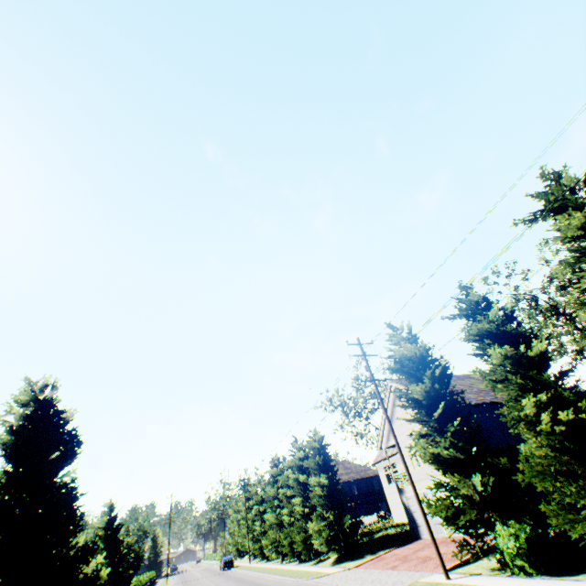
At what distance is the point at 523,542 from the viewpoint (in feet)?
35.1

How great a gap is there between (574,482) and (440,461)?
236 inches

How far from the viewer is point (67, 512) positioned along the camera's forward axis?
16.5 meters

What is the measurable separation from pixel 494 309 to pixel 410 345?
537 centimetres

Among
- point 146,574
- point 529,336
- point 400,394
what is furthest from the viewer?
point 146,574

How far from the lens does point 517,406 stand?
11.6m

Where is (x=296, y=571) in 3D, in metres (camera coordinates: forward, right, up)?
(25.52, 0.28, -24.28)

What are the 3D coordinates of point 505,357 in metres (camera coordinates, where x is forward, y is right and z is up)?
(11.75, 8.54, -2.59)

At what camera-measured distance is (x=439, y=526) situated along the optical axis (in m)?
21.5

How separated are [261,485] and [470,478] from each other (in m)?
45.7

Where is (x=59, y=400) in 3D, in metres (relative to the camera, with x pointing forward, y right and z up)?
(20.56, -16.42, -7.55)

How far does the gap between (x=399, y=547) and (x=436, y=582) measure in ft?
42.6

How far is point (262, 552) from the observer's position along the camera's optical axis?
4488 cm

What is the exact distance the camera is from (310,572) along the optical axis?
23078mm

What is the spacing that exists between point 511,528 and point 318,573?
56.1 feet

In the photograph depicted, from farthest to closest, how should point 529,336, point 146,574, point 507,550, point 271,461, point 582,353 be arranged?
1. point 146,574
2. point 271,461
3. point 582,353
4. point 529,336
5. point 507,550

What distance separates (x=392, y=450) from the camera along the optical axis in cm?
3431

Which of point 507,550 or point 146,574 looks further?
point 146,574

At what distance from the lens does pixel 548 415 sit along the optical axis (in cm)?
1109

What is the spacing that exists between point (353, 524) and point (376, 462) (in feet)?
35.5

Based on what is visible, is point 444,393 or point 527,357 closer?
point 527,357

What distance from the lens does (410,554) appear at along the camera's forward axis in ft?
64.1
